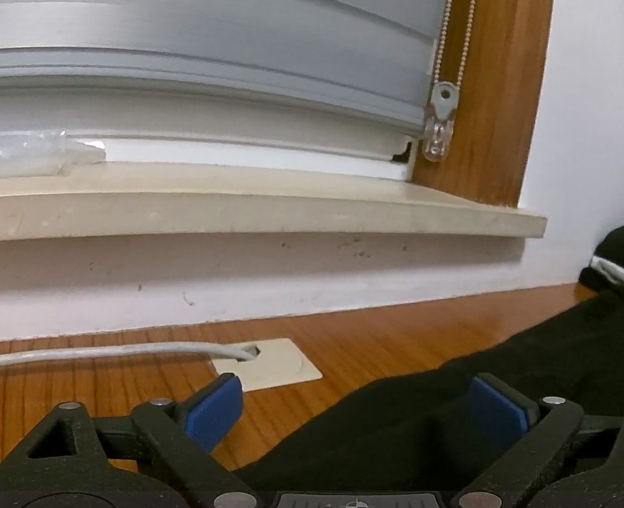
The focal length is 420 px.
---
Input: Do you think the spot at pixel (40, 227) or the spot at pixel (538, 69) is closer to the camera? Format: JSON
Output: {"estimate": "spot at pixel (40, 227)"}
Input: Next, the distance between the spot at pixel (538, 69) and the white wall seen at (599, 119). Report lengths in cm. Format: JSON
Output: {"estimate_cm": 24}
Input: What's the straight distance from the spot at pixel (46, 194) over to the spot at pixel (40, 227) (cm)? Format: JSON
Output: {"estimate_cm": 2}
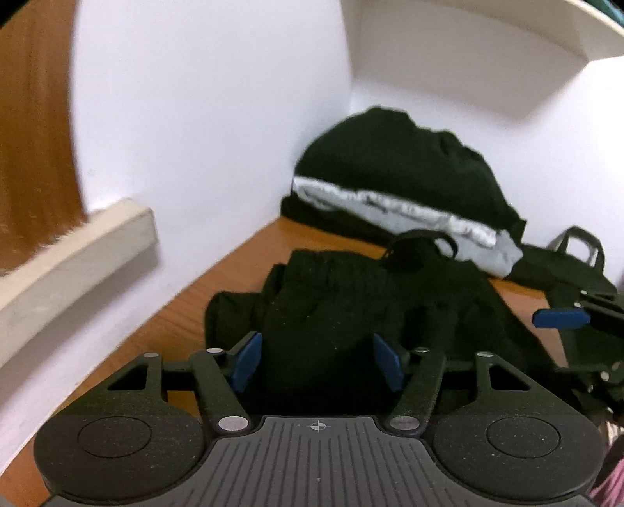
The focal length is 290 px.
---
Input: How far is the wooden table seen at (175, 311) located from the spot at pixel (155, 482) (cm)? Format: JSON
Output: {"estimate_cm": 23}
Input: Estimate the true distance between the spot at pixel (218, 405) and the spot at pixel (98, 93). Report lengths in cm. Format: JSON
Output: {"estimate_cm": 19}
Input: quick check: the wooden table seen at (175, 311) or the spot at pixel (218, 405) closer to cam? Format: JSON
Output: {"estimate": "spot at pixel (218, 405)"}
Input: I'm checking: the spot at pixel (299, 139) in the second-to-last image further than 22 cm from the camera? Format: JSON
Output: {"estimate": true}
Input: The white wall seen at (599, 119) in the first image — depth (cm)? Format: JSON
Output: {"estimate_cm": 53}
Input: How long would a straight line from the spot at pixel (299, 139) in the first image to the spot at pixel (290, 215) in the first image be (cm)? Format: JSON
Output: {"estimate_cm": 15}
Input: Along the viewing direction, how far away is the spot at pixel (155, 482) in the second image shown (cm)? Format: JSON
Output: {"estimate_cm": 4}
